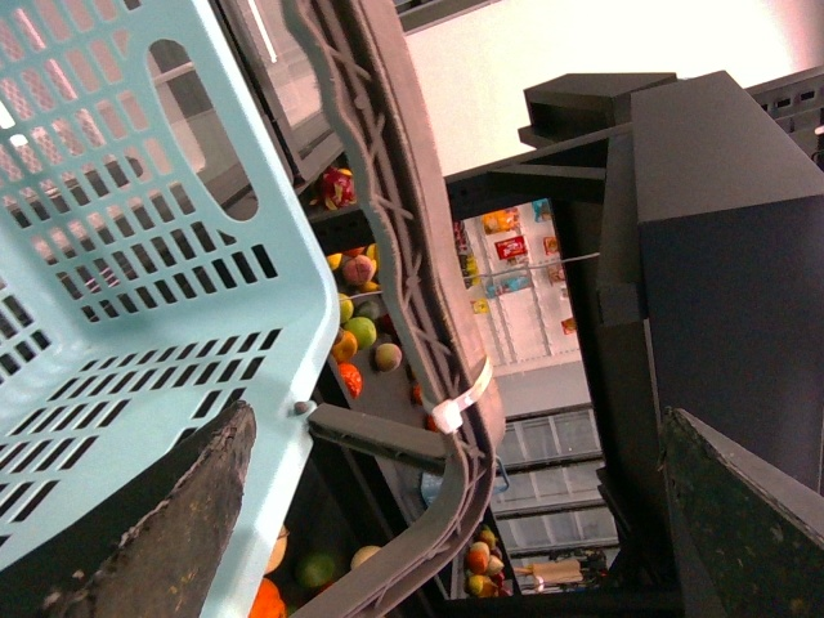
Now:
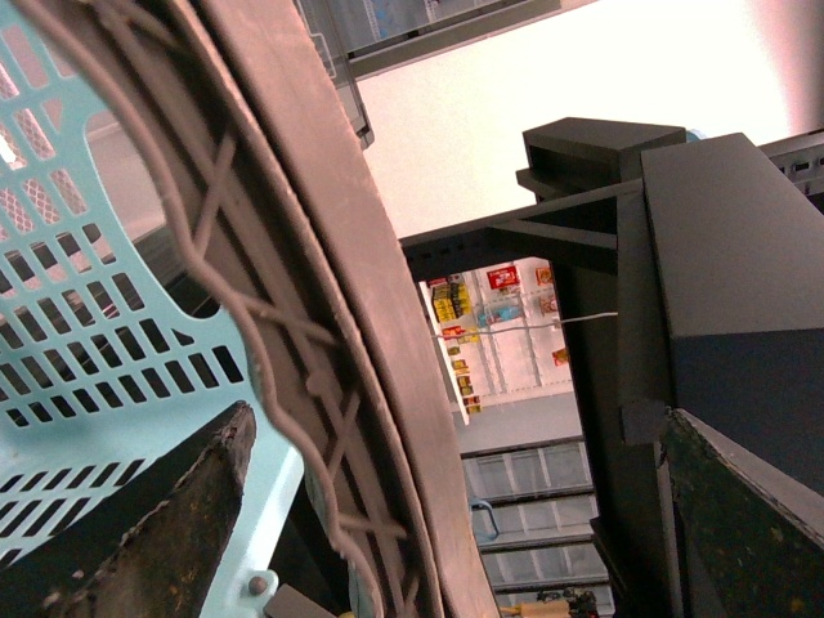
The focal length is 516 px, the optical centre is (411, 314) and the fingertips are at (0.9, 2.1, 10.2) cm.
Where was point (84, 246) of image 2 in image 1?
[146, 159]
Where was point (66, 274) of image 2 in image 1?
[131, 184]
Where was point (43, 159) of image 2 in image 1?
[112, 83]
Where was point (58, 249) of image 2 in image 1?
[125, 162]
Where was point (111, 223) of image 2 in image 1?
[167, 136]
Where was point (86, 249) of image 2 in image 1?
[148, 161]
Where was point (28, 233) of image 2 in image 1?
[100, 148]
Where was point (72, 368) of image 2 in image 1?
[135, 268]
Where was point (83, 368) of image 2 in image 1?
[144, 268]
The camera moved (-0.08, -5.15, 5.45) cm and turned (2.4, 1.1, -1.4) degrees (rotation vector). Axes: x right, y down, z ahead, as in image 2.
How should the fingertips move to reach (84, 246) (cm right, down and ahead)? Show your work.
Match in image 1: (146, 159)
Lens distortion: small
Corrected for the turn = (146, 159) rotated by (-2.4, -1.1, 1.4) degrees = (140, 174)
Shift in y = 174 - 246 = -72 px
Pixels from centre = 174 - 314 = -140 px
Depth = (focal length * move down - pixels from centre * move ahead) / shift = (516 * (-5.15) - (-140) * 5.45) / (-72) = (-2657.4 - (-763)) / (-72) = -1894.4 / (-72) = 26.3 cm
Right of the camera ~ -16.9 cm
Down from the camera ~ -3.5 cm
From the fingertips = (right, down, depth) - fingertips = (-16.9, -3.5, 26.3) - (0.9, 2.1, 10.2) = (-17.8, -5.6, 16.1) cm
Between the fingers? no
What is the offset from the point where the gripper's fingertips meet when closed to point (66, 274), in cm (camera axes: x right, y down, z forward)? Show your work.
Match in image 1: (131, 184)
Lens distortion: small
Corrected for the turn = (131, 184) rotated by (-2.4, -1.1, 1.4) degrees = (124, 199)
Shift in y = 199 - 274 = -75 px
Pixels from centre = 199 - 314 = -115 px
Depth = (focal length * move down - pixels from centre * move ahead) / shift = (516 * (-5.15) - (-115) * 5.45) / (-75) = (-2657.4 - (-626.75)) / (-75) = -2030.65 / (-75) = 27.1 cm
Right of the camera ~ -18.4 cm
Down from the camera ~ -2.1 cm
From the fingertips = (right, down, depth) - fingertips = (-18.4, -2.1, 27.1) - (0.9, 2.1, 10.2) = (-19.3, -4.2, 16.9) cm
Between the fingers? no
